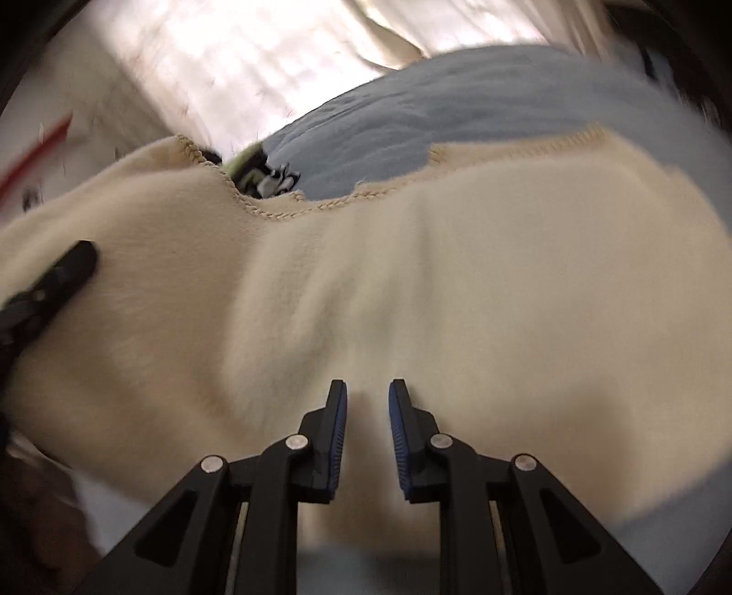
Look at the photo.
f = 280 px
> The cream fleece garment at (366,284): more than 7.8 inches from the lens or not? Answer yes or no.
no
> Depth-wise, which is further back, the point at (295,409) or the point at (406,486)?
point at (295,409)
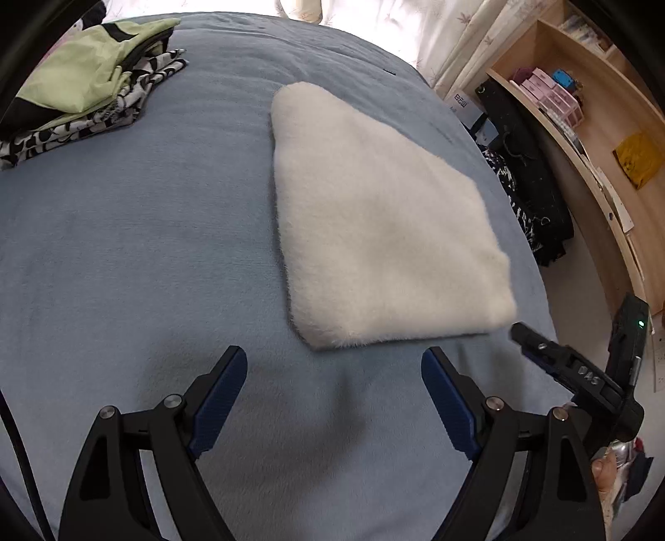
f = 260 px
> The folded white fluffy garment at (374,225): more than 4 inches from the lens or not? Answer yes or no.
yes
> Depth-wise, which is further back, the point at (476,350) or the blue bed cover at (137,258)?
point at (476,350)
